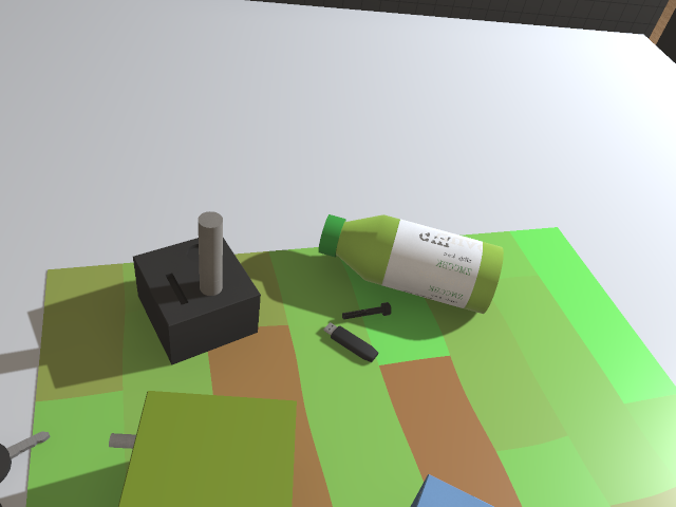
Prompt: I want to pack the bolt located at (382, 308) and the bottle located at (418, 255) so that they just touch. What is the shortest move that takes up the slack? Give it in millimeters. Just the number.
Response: 12

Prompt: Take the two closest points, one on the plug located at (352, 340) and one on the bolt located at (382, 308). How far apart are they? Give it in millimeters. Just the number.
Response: 7

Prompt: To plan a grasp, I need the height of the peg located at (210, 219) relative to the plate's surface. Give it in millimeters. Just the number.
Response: 58

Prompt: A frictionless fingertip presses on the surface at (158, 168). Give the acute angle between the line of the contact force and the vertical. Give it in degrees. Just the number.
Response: 0

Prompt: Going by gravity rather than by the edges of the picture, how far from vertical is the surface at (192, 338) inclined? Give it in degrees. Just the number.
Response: 0

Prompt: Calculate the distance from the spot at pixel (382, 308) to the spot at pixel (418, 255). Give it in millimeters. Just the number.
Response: 47

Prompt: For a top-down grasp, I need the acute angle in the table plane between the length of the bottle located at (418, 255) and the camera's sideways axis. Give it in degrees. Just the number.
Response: 14

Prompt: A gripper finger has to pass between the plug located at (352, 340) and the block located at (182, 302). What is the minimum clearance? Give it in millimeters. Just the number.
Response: 45

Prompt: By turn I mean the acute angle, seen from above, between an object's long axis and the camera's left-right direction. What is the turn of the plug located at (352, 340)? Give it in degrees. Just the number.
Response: 35

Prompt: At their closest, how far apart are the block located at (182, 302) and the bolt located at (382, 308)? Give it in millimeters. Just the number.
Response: 61

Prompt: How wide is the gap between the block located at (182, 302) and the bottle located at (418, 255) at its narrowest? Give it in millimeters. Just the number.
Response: 65

